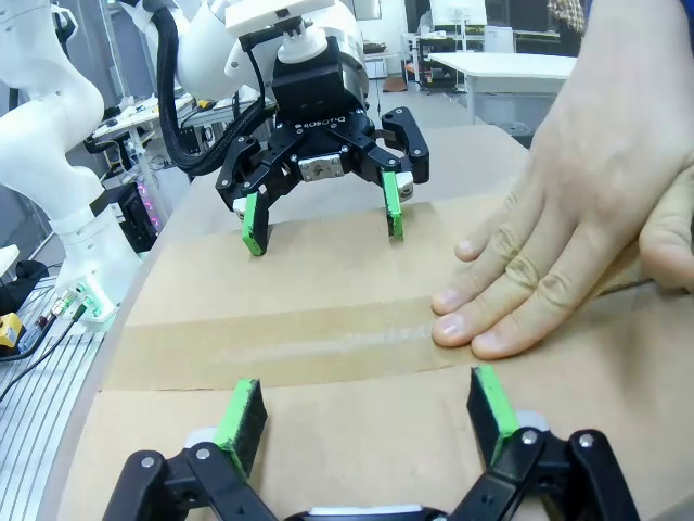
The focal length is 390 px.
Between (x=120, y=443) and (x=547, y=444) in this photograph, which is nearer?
(x=547, y=444)

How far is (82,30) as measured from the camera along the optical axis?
265.4 cm

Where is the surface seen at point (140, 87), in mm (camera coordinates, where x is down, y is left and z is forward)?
(-2038, 2318, 3644)

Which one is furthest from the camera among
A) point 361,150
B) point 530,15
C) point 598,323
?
point 530,15

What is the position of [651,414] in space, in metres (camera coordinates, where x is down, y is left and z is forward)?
(0.060, -0.127, 0.121)

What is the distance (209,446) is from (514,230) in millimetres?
153

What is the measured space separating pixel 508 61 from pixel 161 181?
5.819 feet

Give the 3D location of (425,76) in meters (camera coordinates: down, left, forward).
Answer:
(-1.998, -0.807, 3.684)

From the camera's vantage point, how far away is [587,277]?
139mm

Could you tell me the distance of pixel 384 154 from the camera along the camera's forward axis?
25.7cm

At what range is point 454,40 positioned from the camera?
3552mm

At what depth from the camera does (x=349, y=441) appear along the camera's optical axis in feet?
0.479

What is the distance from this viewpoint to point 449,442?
129mm

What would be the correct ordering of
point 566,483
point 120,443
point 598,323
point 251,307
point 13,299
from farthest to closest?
1. point 13,299
2. point 251,307
3. point 598,323
4. point 120,443
5. point 566,483

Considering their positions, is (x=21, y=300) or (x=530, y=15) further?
(x=530, y=15)

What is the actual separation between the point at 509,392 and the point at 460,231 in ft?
0.392

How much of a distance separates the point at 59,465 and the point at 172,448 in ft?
0.745

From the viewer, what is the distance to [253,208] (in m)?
0.248

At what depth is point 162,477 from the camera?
0.087 meters

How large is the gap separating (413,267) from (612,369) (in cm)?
12.2

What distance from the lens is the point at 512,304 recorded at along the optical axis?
0.167 meters

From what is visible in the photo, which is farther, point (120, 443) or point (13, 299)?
point (13, 299)
